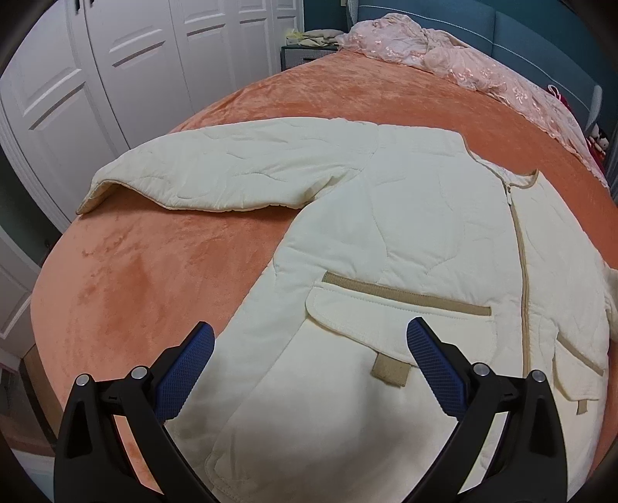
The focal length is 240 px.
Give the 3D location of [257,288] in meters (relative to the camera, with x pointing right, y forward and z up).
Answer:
(-0.040, 0.180, -0.028)

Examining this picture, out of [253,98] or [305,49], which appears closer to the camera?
[253,98]

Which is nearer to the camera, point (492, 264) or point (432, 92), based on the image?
point (492, 264)

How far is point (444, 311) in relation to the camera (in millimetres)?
166

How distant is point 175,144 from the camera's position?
29.2 cm

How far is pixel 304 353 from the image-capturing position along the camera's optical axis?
14.9cm

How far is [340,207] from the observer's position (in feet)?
0.732

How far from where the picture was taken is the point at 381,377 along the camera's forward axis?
0.454 feet

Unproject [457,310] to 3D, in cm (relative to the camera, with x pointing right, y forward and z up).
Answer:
(12.4, 16.6, -4.9)

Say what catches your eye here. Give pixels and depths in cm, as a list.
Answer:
- orange bedspread [127,278]: 20.0 cm
- cream quilted jacket [404,232]: 20.9 cm

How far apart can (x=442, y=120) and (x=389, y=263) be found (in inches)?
17.68

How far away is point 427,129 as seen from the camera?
32.2cm

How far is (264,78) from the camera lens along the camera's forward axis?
4.266 feet

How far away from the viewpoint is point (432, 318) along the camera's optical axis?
16.3 cm

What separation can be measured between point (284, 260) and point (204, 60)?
4.218 ft

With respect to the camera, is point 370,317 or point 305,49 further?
point 305,49

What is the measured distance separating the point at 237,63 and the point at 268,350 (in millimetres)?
1524

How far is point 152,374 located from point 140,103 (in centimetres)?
112.8
